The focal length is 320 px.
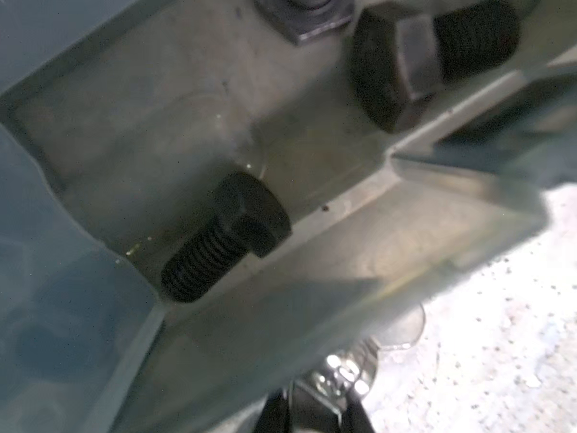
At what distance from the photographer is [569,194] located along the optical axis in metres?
0.09

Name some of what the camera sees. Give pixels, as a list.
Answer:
- shiny silver wing nut (341,375)

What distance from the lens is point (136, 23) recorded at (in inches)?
3.00

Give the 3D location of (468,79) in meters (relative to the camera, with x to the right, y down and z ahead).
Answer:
(0.046, -0.032, 0.080)

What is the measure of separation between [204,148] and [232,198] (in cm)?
2.0

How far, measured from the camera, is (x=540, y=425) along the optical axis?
0.362ft

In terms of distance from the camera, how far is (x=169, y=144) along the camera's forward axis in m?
0.08

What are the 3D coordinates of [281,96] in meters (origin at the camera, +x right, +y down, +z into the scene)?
(-0.002, -0.028, 0.081)

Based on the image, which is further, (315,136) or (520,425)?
(520,425)

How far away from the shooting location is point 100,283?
7.4cm

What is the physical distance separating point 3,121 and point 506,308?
0.472 ft

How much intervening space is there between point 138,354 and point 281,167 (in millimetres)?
50

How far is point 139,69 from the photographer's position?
0.08m

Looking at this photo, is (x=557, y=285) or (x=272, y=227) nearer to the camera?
(x=272, y=227)

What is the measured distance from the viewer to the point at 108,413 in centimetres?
5.5

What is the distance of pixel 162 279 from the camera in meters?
0.08

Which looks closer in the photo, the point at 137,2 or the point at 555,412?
the point at 137,2

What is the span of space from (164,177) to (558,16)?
0.11m
